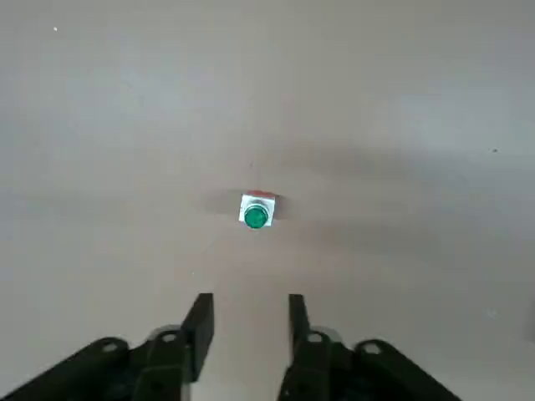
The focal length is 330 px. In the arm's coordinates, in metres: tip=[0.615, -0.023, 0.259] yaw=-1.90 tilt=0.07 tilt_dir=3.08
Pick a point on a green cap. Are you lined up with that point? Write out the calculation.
Green cap: at (257, 215)
Spot straight below the gripper: (260, 220)
Error right in the image ≈ -0.004 m
Error up in the image ≈ 0.004 m
Image right, in the arm's axes = (cos(yaw), sin(yaw)) = (cos(-1.90), sin(-1.90)) = (-0.323, -0.946)
Image up, in the arm's axes = (-sin(yaw), cos(yaw)) = (0.946, -0.323)
Move = error right · image right + error up · image up = -0.004 · (-0.323, -0.946) + 0.004 · (0.946, -0.323) = (0.005, 0.002) m
Goal = tip + move = (0.615, -0.023) + (0.005, 0.002) = (0.620, -0.021) m
Distance to move = √(0.005² + 0.002²) = 0.005 m
Lined up (within 0.02 m)? 0.005 < 0.02, so yes
